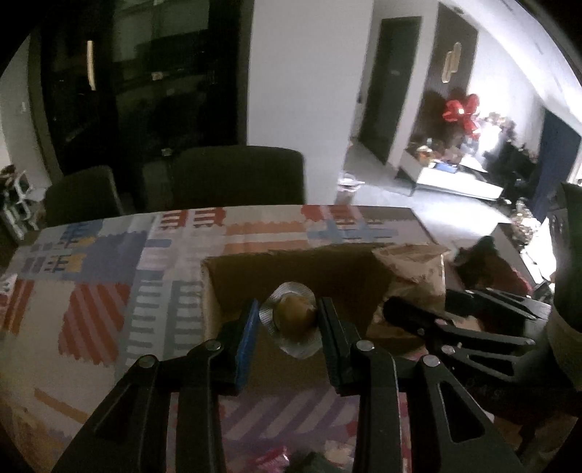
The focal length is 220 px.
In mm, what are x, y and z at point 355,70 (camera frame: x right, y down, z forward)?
(360, -957, 884)

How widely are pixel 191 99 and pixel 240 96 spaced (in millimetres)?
305

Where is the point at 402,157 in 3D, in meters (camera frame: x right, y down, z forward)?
(1.266, -0.998, 2.100)

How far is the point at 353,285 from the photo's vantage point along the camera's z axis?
1.116 ft

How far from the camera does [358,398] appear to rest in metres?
0.268

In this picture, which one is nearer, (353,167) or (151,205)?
(151,205)

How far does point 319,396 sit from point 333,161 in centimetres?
132.5

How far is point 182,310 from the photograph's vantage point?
34.5 centimetres

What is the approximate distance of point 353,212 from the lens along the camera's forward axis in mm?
572

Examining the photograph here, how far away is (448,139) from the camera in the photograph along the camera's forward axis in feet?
6.065

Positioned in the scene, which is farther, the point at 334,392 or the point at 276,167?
the point at 276,167

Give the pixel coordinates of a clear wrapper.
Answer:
(292, 318)

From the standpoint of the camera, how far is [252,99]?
3.145ft

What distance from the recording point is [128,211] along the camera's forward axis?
4.690 feet

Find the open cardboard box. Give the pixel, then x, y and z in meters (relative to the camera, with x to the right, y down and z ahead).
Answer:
(233, 276), at (-0.066, 0.035, 0.263)

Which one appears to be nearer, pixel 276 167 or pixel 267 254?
pixel 267 254

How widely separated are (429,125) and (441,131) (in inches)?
8.36

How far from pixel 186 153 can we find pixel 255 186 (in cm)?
22.5

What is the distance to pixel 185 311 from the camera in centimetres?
34.4
